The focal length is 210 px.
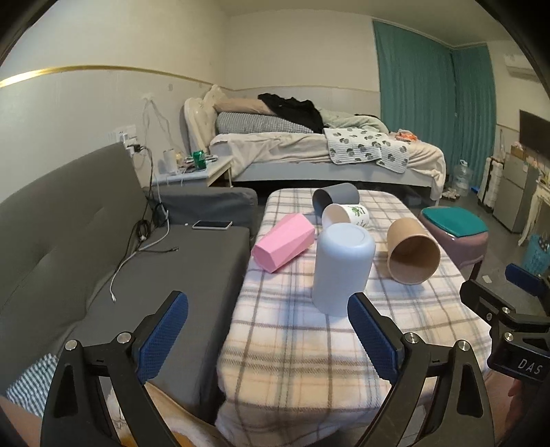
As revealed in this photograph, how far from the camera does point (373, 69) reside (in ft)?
6.535

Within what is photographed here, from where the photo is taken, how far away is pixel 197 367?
0.381m

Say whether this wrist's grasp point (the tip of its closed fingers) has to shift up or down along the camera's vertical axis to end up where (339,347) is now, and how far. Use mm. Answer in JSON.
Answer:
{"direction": "down", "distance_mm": 92}

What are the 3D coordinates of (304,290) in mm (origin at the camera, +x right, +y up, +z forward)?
(53, -77, 290)

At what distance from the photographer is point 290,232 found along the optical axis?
12.82 inches

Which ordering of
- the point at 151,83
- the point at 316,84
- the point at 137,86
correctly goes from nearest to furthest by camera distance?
1. the point at 137,86
2. the point at 151,83
3. the point at 316,84

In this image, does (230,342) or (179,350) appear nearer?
(230,342)

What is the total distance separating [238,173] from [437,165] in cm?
164.9

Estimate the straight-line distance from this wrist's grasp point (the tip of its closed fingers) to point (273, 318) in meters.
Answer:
0.140

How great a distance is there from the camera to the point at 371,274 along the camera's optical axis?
0.303 meters

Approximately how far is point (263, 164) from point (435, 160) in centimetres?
143.0

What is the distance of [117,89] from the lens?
670 millimetres

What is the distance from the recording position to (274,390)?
0.171 meters

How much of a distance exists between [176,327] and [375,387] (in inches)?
7.98

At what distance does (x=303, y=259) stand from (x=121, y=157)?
87.0 cm

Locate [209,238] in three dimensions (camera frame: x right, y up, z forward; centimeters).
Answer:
(-22.5, -0.8, 80.8)

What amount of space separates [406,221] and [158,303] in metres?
0.628

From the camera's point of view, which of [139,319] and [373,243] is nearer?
[373,243]

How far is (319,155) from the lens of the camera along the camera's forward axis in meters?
1.433

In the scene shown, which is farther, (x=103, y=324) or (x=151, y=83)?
(x=151, y=83)

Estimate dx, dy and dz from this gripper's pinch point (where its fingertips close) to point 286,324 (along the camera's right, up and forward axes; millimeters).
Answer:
(24, -74, 112)

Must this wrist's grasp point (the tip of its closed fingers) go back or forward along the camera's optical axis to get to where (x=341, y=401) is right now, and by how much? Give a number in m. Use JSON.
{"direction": "forward", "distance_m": 0.020}

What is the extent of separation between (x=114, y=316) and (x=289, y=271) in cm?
53.8

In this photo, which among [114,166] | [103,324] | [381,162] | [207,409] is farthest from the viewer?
[381,162]

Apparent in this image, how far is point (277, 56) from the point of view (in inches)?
82.64

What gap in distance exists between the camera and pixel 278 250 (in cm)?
30.7

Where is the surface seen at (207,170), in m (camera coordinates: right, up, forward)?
(-0.323, 0.356, 1.087)
